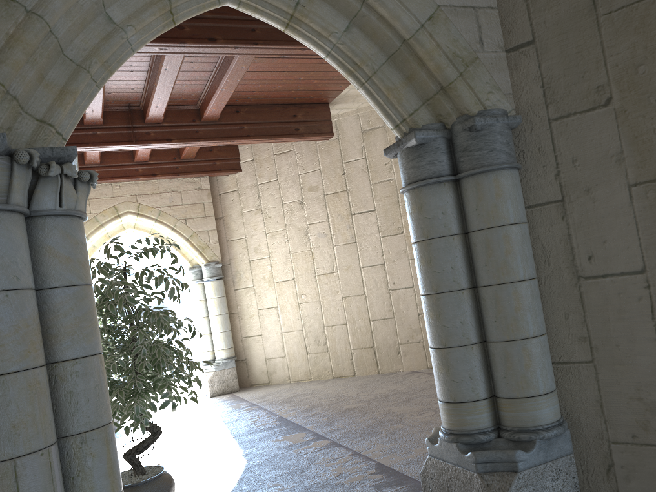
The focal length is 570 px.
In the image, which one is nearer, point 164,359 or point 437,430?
point 437,430

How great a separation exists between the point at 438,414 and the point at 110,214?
16.0 feet

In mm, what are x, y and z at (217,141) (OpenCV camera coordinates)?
(-1206, -1133, 6286)

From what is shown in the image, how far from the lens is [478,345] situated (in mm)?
2377

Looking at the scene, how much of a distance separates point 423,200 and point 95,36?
1378mm

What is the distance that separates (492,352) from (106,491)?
5.03 ft

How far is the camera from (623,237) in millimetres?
2262

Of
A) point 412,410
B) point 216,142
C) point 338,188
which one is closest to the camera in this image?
point 412,410

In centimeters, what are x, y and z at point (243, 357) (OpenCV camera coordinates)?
(-117, 154, 785)

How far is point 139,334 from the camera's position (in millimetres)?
2877

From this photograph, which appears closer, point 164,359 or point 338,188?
point 164,359

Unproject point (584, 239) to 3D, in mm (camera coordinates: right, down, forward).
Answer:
(1053, -25, 2351)

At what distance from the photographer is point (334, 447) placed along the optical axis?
414 centimetres

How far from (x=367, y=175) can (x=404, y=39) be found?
489 centimetres

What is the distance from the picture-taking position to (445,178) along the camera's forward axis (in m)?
2.40

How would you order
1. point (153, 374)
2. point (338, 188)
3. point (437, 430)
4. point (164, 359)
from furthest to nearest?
point (338, 188)
point (153, 374)
point (164, 359)
point (437, 430)

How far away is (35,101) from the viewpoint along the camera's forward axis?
187cm

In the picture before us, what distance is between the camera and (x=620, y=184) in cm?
226

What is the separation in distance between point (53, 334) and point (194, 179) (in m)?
6.17

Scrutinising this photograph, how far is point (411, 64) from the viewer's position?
2.37 meters

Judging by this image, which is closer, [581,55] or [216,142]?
[581,55]

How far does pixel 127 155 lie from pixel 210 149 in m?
1.06

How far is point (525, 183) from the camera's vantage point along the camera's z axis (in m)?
2.50
